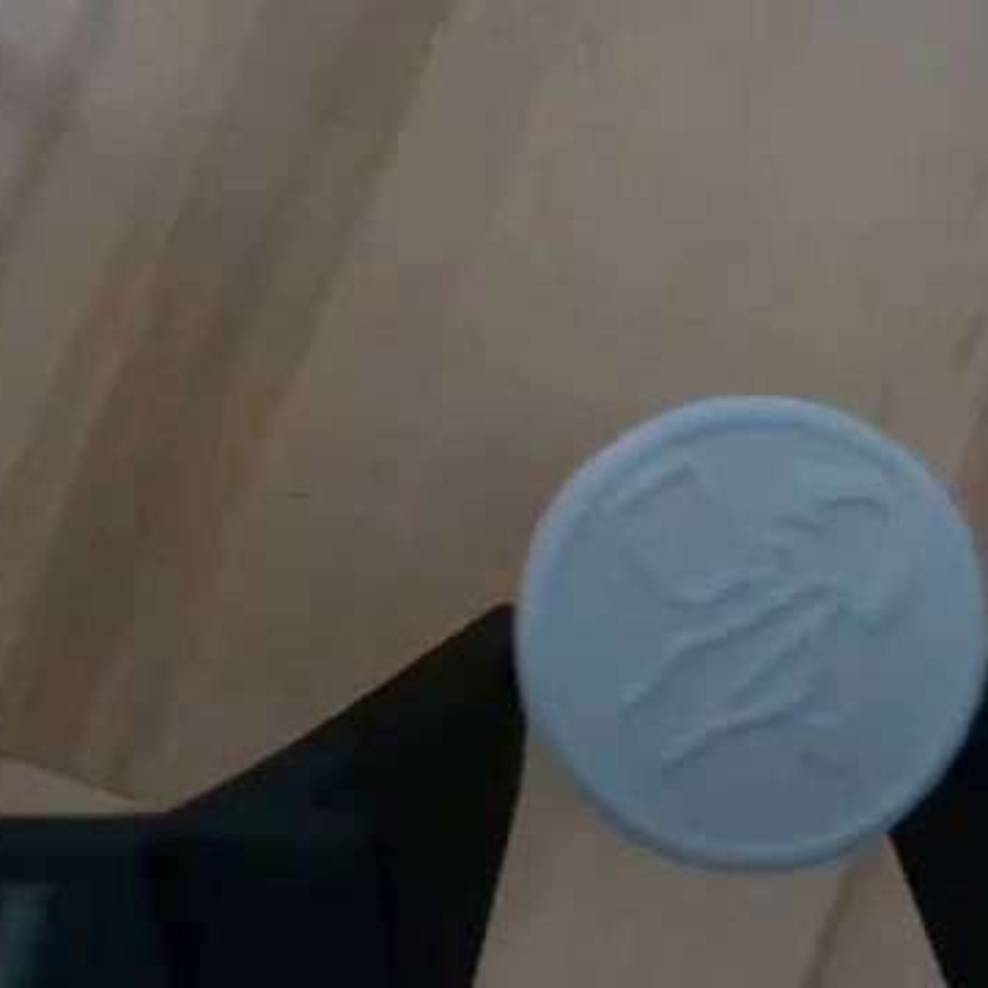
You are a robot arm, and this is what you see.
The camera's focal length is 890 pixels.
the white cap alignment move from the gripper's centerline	1 millimetre right; 20 millimetres up
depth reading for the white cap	73 millimetres
